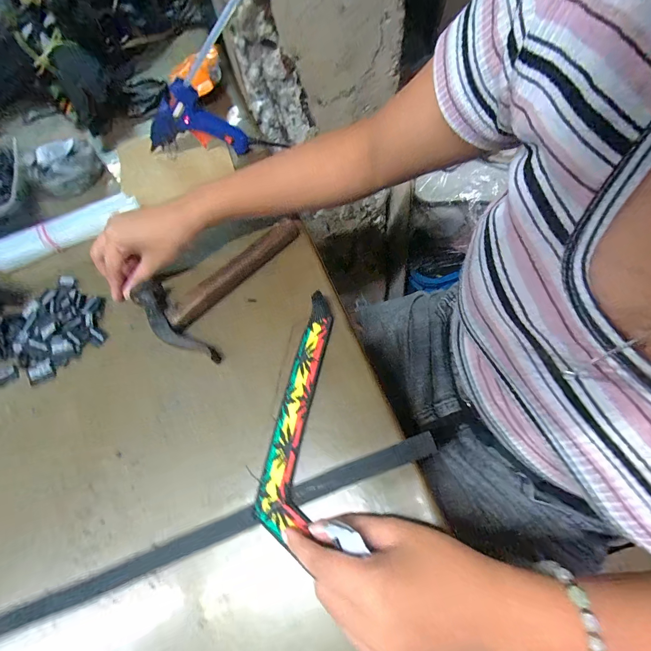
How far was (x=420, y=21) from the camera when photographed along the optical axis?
420 millimetres

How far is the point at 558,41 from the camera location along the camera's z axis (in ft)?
0.540

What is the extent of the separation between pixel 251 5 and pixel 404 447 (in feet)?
1.552

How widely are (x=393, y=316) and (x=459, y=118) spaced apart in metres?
0.273

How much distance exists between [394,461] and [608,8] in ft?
0.937

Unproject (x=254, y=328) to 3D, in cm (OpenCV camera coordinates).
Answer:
(-7.4, 0.3, 34.3)

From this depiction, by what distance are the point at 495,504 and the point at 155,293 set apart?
426 millimetres

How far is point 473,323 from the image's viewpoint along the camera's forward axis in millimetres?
238

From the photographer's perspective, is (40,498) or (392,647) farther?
(40,498)

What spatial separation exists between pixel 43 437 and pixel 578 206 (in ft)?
1.506

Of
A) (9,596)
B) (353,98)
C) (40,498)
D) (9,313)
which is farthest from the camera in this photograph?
(353,98)

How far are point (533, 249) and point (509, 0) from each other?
13.7 cm

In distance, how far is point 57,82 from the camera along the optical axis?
600 millimetres

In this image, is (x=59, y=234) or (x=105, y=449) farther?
(x=59, y=234)

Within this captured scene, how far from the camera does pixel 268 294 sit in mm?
357

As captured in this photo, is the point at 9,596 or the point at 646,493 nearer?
the point at 646,493

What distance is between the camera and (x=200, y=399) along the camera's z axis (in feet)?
1.030

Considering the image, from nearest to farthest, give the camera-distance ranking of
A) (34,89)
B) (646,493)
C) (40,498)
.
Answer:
(646,493) < (40,498) < (34,89)

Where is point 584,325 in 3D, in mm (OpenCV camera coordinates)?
(134, 0, 172)

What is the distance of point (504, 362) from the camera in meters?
0.218

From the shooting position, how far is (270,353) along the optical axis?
33.0 centimetres

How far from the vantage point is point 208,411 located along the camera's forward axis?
308mm

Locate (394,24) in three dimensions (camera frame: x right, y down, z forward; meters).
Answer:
(0.084, -0.368, 0.404)
